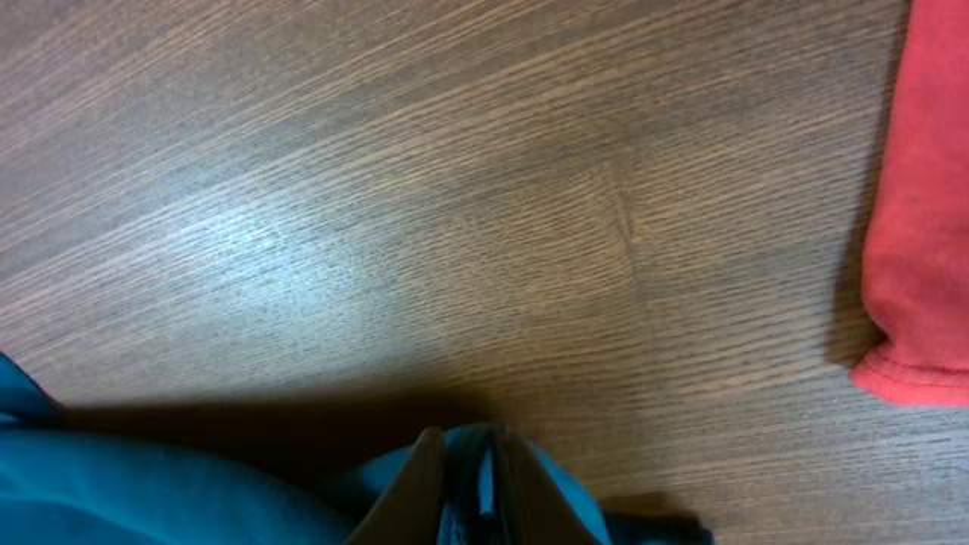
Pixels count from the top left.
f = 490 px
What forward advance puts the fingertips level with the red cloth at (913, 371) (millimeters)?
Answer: 63 mm
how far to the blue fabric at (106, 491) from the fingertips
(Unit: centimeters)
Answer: 23.9 cm
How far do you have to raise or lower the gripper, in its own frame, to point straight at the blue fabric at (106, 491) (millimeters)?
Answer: Down 123 mm
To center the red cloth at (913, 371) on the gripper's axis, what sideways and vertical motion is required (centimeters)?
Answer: Right 14.4 cm / down 2.7 cm
